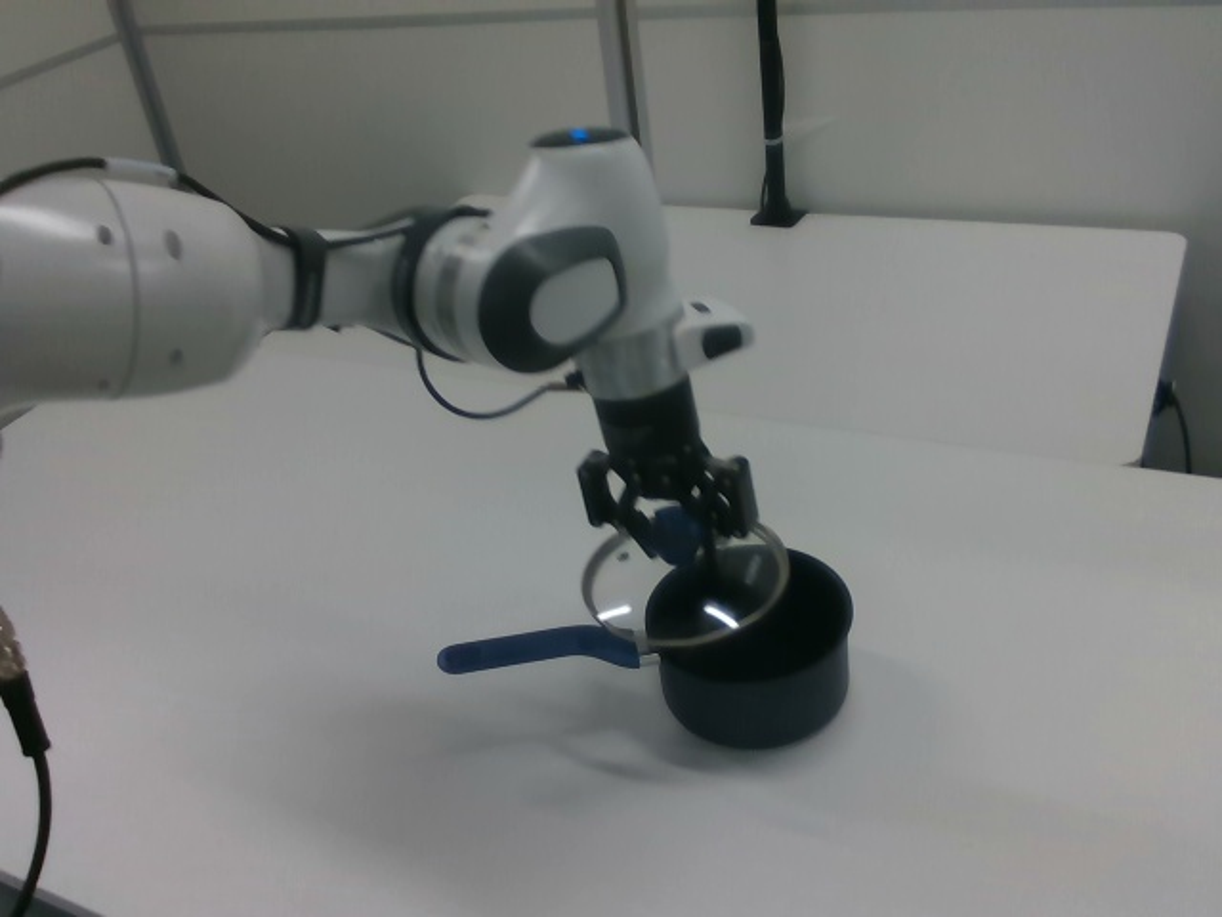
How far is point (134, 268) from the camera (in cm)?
54.5
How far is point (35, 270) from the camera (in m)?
0.52
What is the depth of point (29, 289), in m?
0.52
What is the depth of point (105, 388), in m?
0.56
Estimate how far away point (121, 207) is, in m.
0.55
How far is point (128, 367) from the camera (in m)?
0.56
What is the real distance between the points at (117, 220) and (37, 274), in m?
0.05
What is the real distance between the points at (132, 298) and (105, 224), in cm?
3.7
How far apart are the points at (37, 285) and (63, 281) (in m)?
0.01
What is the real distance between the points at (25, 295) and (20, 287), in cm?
0.4
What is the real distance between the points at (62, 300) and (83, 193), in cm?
5.9
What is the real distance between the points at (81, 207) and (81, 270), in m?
0.03
